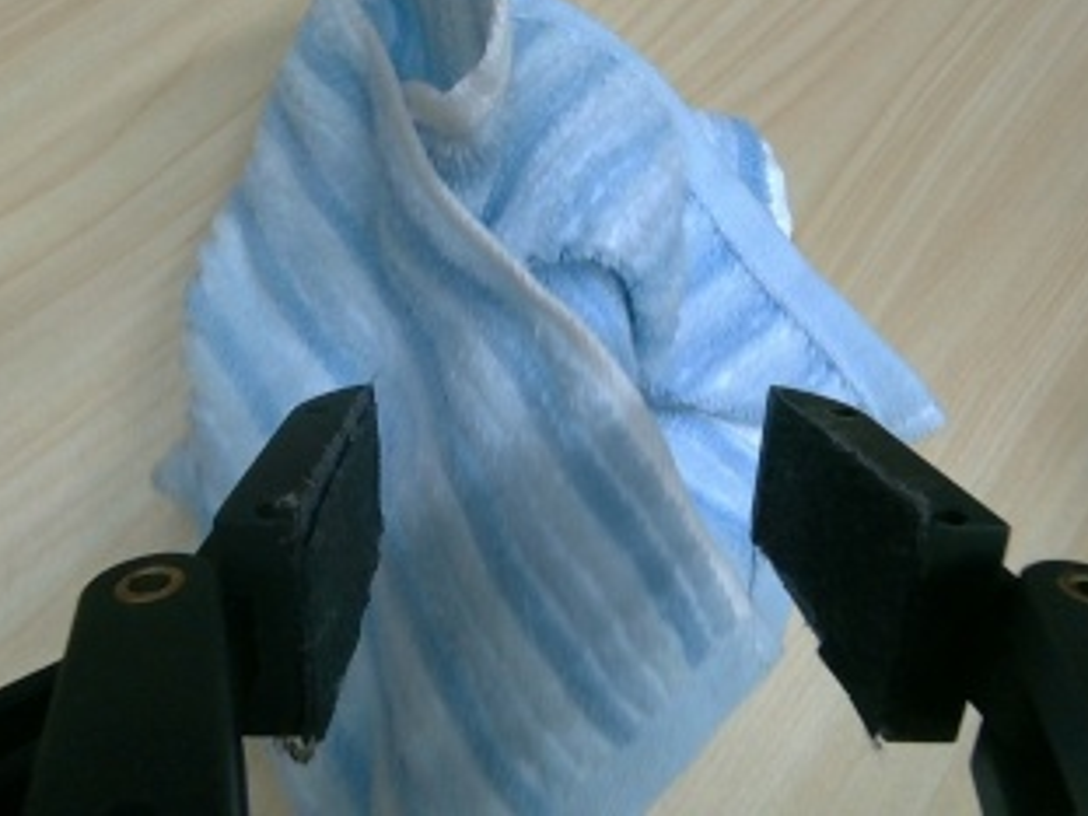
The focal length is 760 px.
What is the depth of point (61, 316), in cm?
17.7
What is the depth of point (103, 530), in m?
0.166
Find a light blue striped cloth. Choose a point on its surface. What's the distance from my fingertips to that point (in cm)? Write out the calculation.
Where the fingertips would meet: pixel (572, 439), depth ≈ 11.2 cm
Light blue striped cloth: pixel (502, 246), depth ≈ 12.9 cm
Ahead = object depth - fingertip depth = 12.9 - 11.2 = 1.7 cm
Right of the fingertips ≈ -1.0 cm
Down from the fingertips ≈ -3.2 cm
Straight-line distance = √(ahead² + right² + down²) = √(1.7² + (-1.0)² + (-3.2)²) = 3.8 cm
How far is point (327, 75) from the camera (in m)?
0.160
